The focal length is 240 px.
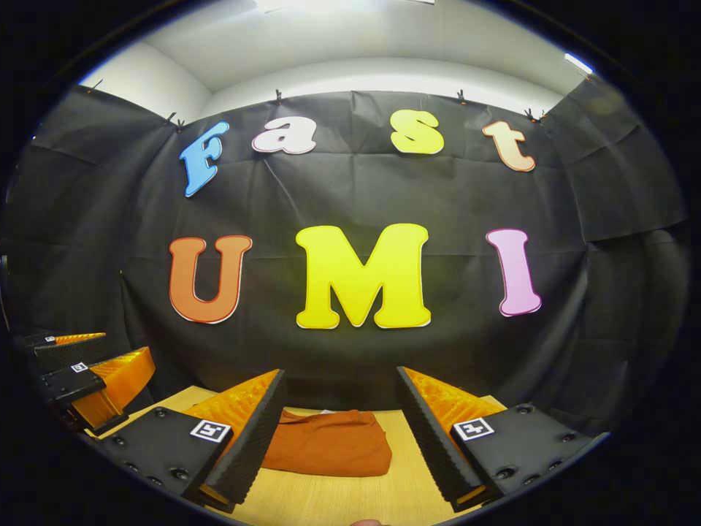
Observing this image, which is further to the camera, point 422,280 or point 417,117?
point 417,117

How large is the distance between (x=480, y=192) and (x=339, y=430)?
0.89 m

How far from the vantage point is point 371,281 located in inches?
23.30

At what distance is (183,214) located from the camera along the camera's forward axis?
0.63 m

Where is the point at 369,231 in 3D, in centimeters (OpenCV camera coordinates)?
(5.0, -9.6, 61.4)

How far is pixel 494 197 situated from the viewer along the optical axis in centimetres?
62.8

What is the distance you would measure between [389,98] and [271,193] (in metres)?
0.63

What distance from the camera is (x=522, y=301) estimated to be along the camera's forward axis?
1.849 ft

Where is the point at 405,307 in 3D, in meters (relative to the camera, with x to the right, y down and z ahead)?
(0.141, 0.129, 0.577)

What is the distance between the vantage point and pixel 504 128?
0.66m

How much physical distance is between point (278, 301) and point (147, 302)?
1.615 ft

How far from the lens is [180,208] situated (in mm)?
629

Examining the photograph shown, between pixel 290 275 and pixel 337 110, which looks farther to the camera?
pixel 337 110

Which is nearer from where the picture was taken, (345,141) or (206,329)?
(206,329)

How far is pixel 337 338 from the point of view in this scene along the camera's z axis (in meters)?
0.58

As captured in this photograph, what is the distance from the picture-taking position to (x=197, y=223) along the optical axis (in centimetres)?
63.7

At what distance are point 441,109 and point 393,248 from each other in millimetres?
700

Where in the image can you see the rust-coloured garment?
[330, 451]
